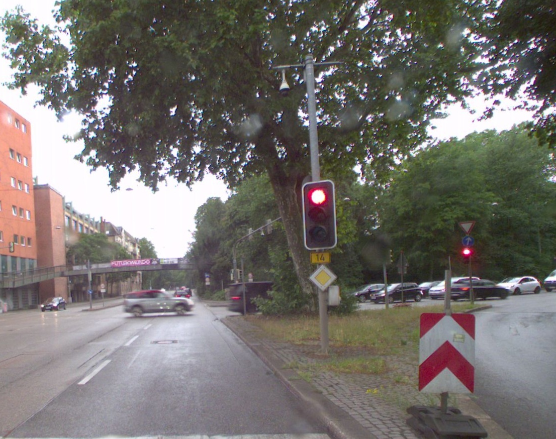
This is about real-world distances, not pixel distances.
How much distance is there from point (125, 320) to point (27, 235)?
48514 mm

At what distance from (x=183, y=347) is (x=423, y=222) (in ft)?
165

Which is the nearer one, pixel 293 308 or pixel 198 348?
pixel 198 348

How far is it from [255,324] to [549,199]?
5634 centimetres

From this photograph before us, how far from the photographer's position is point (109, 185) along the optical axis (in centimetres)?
1798

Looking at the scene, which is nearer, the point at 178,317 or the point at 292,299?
the point at 292,299

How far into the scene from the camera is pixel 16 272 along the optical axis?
5879 centimetres

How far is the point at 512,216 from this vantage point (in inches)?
2699

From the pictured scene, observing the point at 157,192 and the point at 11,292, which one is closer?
the point at 157,192

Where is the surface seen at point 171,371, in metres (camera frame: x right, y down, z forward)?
(-2.01, 2.78, 8.66)

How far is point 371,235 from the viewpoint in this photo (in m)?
68.5

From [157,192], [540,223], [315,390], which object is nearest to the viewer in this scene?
[315,390]

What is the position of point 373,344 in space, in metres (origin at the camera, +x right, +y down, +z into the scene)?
(2.06, 2.84, 11.61)

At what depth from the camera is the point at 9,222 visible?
5945 centimetres

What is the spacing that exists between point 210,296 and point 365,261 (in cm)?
2070

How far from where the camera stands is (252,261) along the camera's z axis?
2700 inches

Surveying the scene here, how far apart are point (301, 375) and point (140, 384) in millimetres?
2585

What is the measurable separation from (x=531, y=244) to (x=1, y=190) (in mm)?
65460

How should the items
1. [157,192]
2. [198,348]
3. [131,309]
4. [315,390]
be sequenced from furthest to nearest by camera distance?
[131,309] → [157,192] → [198,348] → [315,390]

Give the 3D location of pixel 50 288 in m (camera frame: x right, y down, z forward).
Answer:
(-36.35, 10.41, 71.47)

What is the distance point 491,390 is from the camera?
7.73 meters

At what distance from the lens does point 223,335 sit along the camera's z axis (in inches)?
612

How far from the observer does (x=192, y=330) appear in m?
17.3
